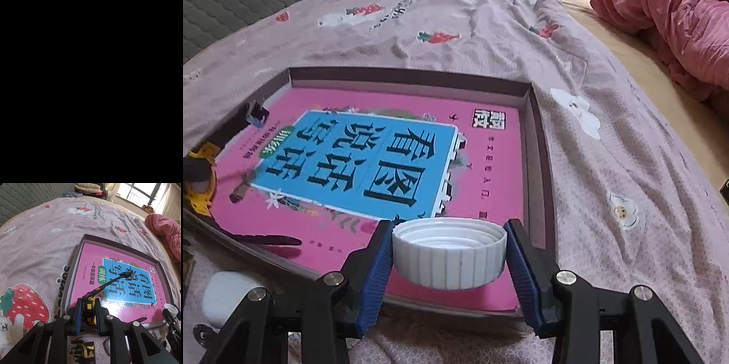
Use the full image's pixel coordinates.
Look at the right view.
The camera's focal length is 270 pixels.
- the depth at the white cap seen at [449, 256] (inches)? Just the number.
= 3.5
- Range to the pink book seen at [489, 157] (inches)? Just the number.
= 8.6
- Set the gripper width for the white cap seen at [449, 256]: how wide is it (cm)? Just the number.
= 4.3
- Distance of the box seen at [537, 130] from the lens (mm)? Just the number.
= 211
